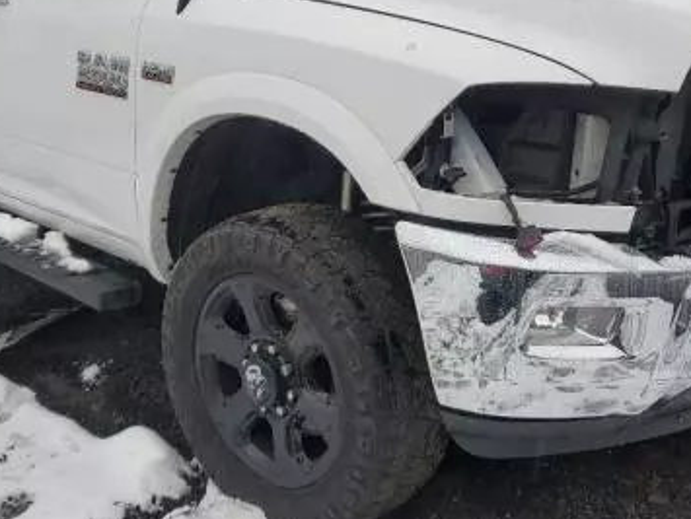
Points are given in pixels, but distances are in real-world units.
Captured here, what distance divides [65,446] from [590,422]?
5.45 ft

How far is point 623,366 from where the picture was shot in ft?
7.06

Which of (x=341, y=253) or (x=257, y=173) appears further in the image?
(x=257, y=173)

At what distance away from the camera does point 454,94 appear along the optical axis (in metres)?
2.05

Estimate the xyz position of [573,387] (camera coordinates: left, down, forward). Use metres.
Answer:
(-0.50, 0.28, 2.16)

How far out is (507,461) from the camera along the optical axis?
304cm

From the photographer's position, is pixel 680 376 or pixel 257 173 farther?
pixel 257 173

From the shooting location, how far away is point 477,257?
206 cm

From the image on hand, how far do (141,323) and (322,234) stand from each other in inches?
74.2

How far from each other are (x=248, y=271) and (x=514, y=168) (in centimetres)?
74

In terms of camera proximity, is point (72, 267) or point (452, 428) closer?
point (452, 428)

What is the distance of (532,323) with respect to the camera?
2.10 m

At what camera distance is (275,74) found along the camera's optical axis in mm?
2389

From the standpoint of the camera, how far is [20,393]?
3413 mm

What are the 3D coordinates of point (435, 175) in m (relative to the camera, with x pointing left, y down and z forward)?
(-0.20, -0.19, 2.14)

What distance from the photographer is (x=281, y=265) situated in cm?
239

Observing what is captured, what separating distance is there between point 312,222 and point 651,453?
4.62 feet

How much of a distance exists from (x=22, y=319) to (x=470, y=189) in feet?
8.37

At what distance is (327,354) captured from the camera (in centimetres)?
234

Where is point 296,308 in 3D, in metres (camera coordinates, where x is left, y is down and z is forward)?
(0.12, 0.12, 2.42)

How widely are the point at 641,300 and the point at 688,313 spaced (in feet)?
0.46
